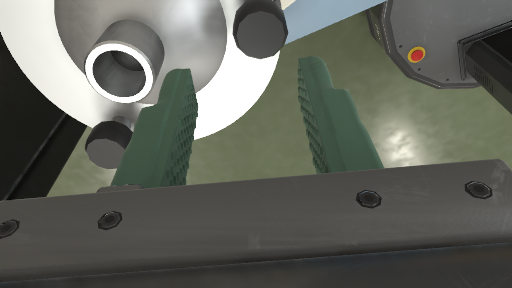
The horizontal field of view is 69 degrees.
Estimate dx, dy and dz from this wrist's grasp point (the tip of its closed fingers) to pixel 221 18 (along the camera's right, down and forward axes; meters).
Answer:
(-0.015, -0.044, 0.048)

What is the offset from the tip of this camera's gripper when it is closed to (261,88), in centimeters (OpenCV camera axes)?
(0.8, -0.9, 7.7)

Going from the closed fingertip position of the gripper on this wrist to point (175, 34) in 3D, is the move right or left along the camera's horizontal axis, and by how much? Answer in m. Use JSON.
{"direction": "left", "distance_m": 0.038}

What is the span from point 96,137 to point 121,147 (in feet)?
0.049

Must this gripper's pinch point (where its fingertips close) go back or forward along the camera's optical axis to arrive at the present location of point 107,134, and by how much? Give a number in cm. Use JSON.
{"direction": "forward", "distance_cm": 5.9}

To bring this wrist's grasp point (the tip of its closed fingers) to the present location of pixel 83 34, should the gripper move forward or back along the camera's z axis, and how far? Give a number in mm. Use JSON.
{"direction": "forward", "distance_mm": 36}

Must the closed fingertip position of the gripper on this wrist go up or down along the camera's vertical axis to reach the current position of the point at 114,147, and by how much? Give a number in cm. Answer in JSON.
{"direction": "down", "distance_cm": 2.8}

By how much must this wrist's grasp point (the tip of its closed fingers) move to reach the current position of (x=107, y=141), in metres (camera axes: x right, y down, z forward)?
(-0.083, 0.025, 0.059)

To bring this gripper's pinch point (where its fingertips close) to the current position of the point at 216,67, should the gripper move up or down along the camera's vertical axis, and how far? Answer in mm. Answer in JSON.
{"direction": "up", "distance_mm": 20}

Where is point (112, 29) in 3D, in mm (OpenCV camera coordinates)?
(-67, -54, 175)

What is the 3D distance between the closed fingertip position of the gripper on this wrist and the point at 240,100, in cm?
8.2

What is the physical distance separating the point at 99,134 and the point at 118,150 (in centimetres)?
1.4

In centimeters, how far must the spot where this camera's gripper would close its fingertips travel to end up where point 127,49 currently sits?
5.5

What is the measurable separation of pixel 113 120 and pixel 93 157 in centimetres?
2.9

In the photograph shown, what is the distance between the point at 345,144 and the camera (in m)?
0.105

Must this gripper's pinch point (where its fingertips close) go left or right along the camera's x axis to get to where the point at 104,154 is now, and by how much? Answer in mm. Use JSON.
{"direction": "left", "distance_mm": 87}

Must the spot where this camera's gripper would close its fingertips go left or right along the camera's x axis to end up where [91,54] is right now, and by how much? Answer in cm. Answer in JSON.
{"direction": "left", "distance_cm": 6.9}

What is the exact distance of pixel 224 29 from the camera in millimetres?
214

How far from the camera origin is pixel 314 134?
12.0 cm

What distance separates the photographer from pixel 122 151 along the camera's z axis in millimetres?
226
